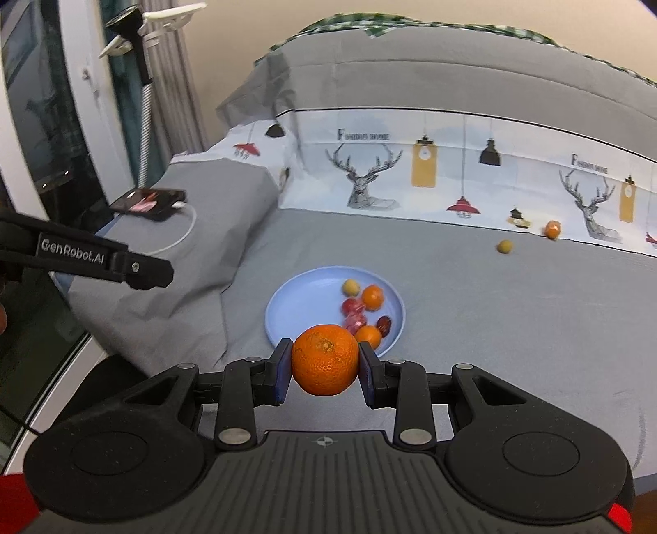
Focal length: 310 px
In this image, the depth of the plate at (304,304) is roughly 48 centimetres.
Checking the spot at pixel (296,427) against the spot at pixel (408,89), the farther from the camera turns out to be the spot at pixel (408,89).
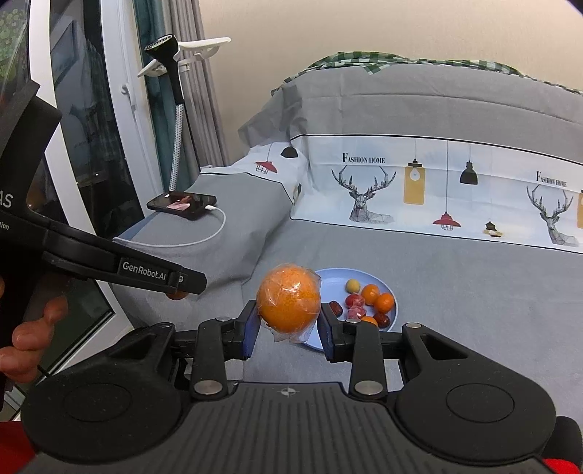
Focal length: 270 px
In this image, the depth of the spot at pixel (237,21) is roughly 86 centimetres.
Checking the grey pillow at (233,204) against the spot at pixel (184,346), the farther from the camera turns out to be the grey pillow at (233,204).
